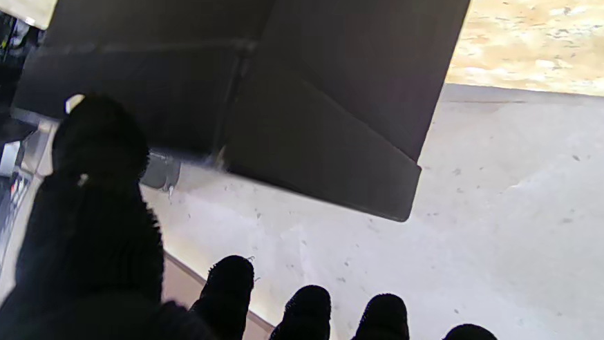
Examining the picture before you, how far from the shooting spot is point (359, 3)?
0.401ft

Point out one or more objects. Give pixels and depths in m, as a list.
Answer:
- box [264,64]: 0.094 m

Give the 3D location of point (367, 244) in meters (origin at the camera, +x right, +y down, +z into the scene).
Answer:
(0.067, 0.079, 0.408)

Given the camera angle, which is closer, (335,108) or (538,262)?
(335,108)

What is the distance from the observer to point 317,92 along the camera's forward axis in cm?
11.2

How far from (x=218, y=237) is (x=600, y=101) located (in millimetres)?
439

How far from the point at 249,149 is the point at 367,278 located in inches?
13.07

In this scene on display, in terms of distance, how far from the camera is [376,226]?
411mm

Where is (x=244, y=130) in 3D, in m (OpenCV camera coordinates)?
(-0.014, -0.010, 0.092)

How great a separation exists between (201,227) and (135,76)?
47.3 centimetres

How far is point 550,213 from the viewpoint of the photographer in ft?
1.118

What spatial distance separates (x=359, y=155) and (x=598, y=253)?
28.5 centimetres

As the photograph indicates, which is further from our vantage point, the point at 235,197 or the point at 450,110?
the point at 235,197

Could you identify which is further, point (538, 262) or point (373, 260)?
point (373, 260)

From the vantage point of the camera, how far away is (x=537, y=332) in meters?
0.319

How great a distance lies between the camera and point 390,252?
394 mm

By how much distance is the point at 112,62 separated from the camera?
120mm

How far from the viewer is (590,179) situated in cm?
33.6
